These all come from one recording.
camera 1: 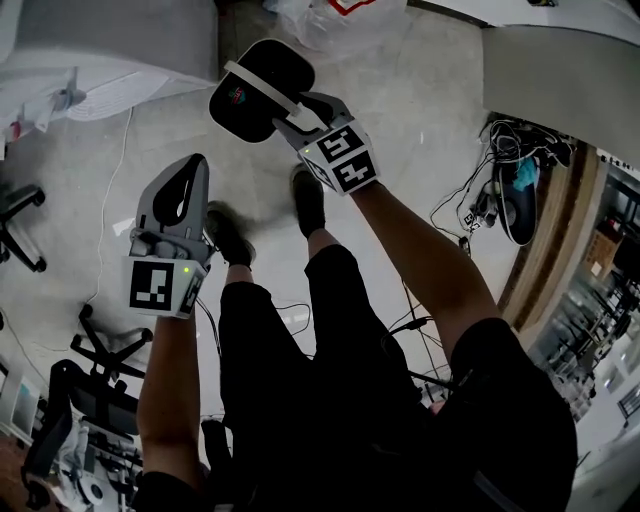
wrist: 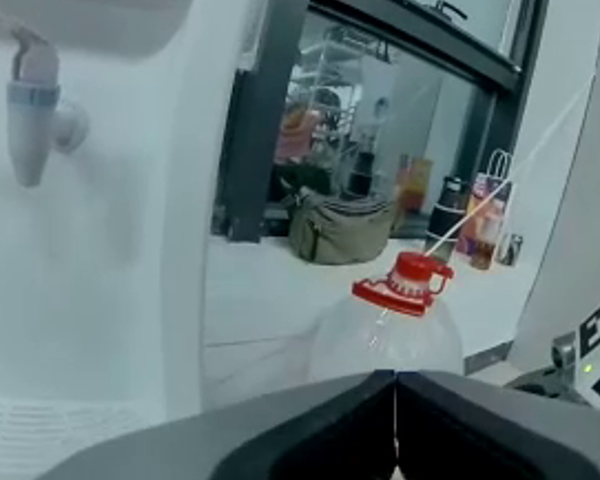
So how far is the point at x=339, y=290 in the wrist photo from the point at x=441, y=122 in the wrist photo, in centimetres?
92.7 cm
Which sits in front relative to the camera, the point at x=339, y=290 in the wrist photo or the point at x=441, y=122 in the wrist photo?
the point at x=339, y=290 in the wrist photo
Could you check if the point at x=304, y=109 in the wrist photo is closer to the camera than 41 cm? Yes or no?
no
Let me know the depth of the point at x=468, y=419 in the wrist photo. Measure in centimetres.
6.7 cm
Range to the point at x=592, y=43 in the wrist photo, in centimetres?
72.5 cm
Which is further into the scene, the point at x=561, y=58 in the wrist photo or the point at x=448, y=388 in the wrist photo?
the point at x=561, y=58 in the wrist photo
